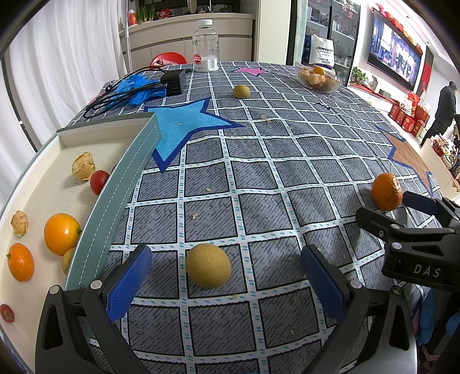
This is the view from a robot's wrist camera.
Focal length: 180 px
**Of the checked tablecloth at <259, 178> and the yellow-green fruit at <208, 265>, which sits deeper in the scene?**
the checked tablecloth

